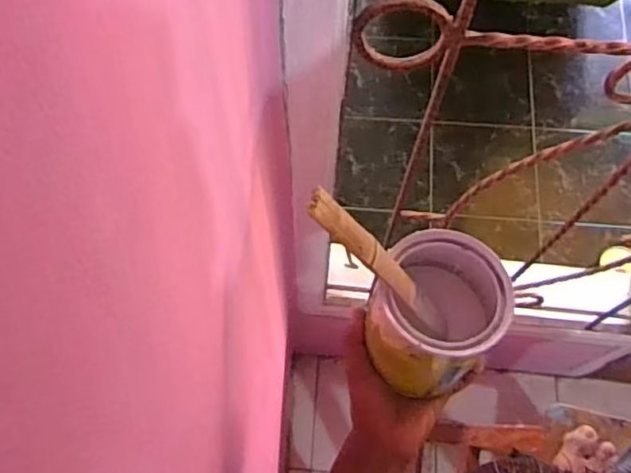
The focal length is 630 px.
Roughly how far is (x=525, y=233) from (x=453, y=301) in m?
1.328

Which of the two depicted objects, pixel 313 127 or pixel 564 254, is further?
pixel 564 254

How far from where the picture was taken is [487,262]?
1.685 feet

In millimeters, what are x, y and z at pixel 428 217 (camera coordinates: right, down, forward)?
(150, -26, 840)

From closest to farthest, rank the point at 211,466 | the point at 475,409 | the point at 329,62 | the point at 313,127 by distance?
the point at 211,466 < the point at 329,62 < the point at 313,127 < the point at 475,409

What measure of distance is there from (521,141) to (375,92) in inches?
19.05

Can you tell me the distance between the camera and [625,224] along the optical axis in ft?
5.924

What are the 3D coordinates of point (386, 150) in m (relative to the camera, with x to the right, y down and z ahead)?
(0.215, -0.262, 1.917)

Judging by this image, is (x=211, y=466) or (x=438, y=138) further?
(x=438, y=138)

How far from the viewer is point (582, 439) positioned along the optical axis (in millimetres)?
864

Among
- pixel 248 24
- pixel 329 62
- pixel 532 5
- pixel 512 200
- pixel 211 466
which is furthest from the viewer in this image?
pixel 532 5

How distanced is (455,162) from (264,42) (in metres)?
1.518

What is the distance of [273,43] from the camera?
0.504 meters

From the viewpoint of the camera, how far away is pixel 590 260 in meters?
1.776

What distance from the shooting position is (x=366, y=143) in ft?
6.288

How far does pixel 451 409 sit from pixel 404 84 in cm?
93.3

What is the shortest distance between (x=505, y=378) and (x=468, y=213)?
0.463 meters

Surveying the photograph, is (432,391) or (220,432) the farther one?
(432,391)

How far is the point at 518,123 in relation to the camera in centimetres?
195.6

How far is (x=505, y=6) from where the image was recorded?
81.52 inches

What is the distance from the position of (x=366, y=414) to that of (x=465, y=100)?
154.2 centimetres

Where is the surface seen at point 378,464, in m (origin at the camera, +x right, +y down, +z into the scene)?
(0.054, 0.198, 0.548)

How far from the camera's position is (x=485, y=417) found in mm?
1606
